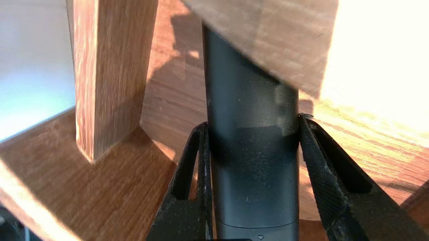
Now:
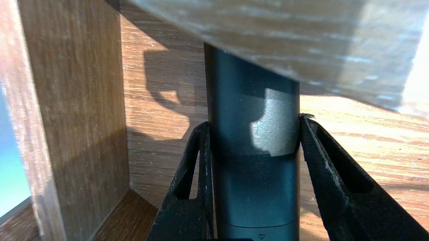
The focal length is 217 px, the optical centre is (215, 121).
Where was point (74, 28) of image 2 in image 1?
out of view
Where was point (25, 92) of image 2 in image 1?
[90, 32]
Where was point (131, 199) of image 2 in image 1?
[139, 133]
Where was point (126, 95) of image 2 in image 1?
[152, 48]
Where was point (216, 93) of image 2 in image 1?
on the gripper
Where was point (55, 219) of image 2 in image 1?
[88, 129]
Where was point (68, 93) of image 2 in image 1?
[114, 38]
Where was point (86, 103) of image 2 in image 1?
[124, 48]
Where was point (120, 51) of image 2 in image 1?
[156, 9]
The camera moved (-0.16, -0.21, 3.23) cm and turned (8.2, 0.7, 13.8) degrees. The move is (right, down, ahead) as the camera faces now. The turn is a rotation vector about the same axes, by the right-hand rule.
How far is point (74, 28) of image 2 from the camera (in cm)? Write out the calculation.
Match in image 1: out of view, so can't triangulate
Estimated depth ≈ 9.3 cm
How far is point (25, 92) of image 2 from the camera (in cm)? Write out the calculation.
Match in image 1: (90, 32)
Lens distortion: small
Without the rotation = (90, 32) rotated by (-8.2, -0.7, -13.8) degrees = (78, 97)
Disparity in x = 78 - 25 = 53 px
Pixels from centre = 78 - 215 = -137 px
Depth = (focal length * move right - pixels from centre * move ahead) / disparity = (217 * (-0.16) - (-137) * 3.23) / 53 = (-34.72 - (-442.51)) / 53 = 407.79 / 53 = 7.7 cm
